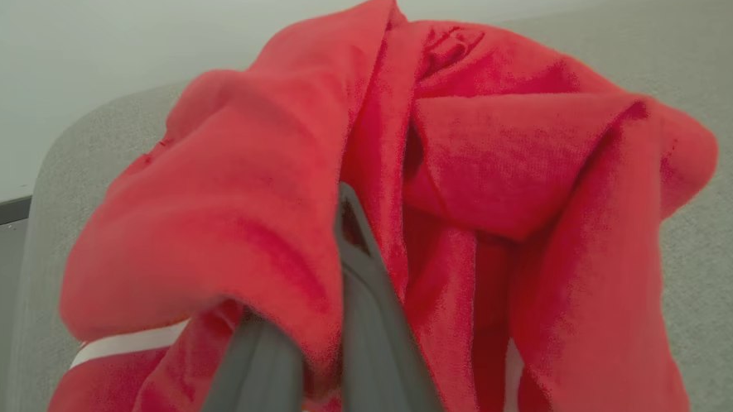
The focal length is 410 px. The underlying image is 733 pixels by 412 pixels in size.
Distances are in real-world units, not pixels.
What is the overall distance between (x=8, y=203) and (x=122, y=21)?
0.362 metres

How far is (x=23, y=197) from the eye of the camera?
571 millimetres

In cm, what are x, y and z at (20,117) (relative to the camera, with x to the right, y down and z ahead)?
(-47.3, -12.3, 49.4)

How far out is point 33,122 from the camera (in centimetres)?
50.5

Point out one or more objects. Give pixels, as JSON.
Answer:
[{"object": "red garment", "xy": [476, 160]}]

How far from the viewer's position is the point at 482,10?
2.232ft

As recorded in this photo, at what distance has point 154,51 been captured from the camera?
516 millimetres

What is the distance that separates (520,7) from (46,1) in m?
0.685

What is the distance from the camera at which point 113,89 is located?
20.64 inches

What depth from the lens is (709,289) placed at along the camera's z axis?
248 mm

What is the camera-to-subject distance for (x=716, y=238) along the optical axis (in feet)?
0.890

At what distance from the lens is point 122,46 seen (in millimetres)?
495

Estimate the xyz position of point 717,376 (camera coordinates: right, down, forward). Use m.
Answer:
(0.170, 0.083, 0.215)
